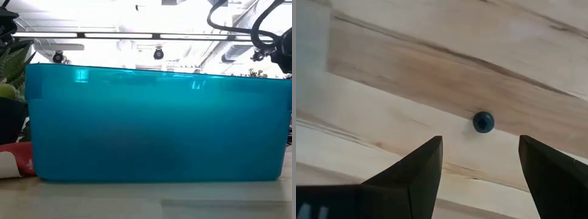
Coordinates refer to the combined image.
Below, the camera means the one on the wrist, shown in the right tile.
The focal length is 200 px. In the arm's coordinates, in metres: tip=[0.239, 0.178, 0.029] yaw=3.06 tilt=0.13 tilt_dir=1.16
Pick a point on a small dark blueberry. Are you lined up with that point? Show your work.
Small dark blueberry: pixel (483, 121)
Spot straight below the gripper: (481, 111)
Offset right in the picture ≈ 0.003 m
Offset up in the picture ≈ -0.007 m
Picture right, in the arm's axes = (cos(yaw), sin(yaw)) = (cos(3.06), sin(3.06)) = (-0.997, 0.082)
Picture up, in the arm's axes = (-sin(yaw), cos(yaw)) = (-0.082, -0.997)
Move = offset right × picture right + offset up × picture up = 0.003 × (-0.997, 0.082) + (-0.007) × (-0.082, -0.997) = (-0.002, 0.007) m
Goal = tip + move = (0.239, 0.178) + (-0.002, 0.007) = (0.237, 0.185) m
Distance to move = √((-0.002)² + 0.007²) = 0.007 m
Lined up (within 0.02 m)? 0.007 < 0.02, so yes
